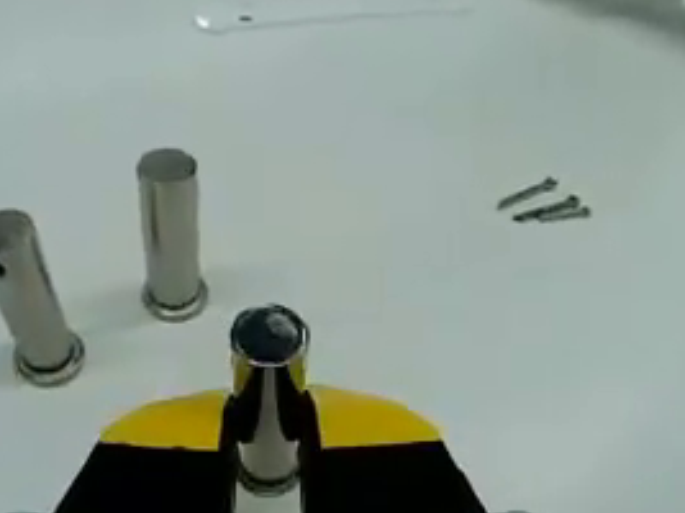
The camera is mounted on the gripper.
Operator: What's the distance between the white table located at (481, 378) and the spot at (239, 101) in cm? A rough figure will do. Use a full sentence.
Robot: The straight-line distance between the white table located at (481, 378) and the spot at (239, 101) is 22 centimeters.
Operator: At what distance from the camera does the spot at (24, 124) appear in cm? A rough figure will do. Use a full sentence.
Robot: The distance from the camera to the spot at (24, 124) comes out to 27 centimeters.
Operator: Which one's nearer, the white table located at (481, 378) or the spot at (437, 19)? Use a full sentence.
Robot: Comparing the white table located at (481, 378) and the spot at (437, 19), the smaller distance from the camera belongs to the white table located at (481, 378).
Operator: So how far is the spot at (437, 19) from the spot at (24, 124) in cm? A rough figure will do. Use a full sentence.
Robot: The vector from the spot at (437, 19) to the spot at (24, 124) has a length of 39 centimeters.
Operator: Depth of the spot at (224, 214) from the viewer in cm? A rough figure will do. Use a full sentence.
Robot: Relative to the camera, the spot at (224, 214) sits at a depth of 25 centimeters.
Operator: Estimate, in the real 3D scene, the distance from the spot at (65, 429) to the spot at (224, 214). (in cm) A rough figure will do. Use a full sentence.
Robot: Measured point to point, the spot at (65, 429) and the spot at (224, 214) are 12 centimeters apart.
